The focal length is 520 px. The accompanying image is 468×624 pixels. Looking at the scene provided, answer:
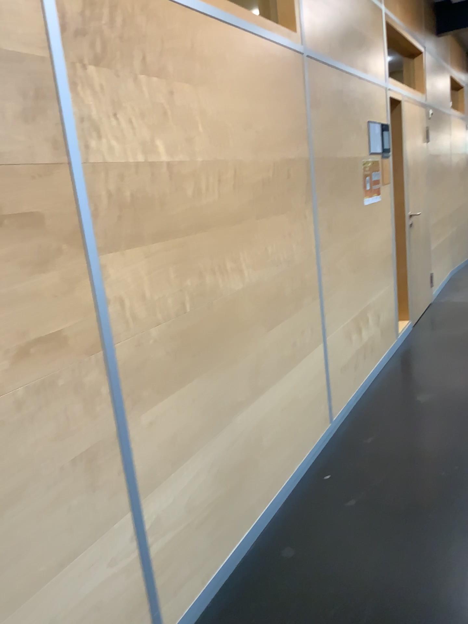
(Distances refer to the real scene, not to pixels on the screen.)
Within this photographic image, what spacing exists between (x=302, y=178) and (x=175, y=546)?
178cm

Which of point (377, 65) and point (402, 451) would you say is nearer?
point (402, 451)

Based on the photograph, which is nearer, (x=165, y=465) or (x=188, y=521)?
(x=165, y=465)

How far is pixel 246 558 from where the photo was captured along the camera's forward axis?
2.08 meters

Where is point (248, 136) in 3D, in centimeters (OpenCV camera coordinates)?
(6, -69, 213)

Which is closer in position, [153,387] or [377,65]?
[153,387]

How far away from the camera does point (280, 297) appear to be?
2416 mm

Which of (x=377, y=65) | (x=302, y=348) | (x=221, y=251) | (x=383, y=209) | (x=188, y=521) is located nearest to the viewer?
(x=188, y=521)

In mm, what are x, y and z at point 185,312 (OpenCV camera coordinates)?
(-163, 23, 1766)

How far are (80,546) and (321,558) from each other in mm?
1063

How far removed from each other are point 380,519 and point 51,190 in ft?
6.16

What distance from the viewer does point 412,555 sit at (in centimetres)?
199

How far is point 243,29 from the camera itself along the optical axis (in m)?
2.06

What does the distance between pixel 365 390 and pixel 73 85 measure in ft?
9.50

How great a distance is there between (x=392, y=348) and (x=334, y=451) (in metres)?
1.81

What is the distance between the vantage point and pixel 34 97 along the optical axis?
3.99 ft

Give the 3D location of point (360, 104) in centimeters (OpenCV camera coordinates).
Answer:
(87, -136, 351)

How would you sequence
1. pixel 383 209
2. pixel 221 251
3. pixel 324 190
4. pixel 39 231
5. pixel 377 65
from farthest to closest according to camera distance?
pixel 383 209 → pixel 377 65 → pixel 324 190 → pixel 221 251 → pixel 39 231

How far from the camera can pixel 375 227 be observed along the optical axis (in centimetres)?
391

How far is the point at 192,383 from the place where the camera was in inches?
71.3

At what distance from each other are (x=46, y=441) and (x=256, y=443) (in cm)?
115

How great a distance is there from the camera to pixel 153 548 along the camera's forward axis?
162cm

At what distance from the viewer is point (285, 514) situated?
2.32 meters
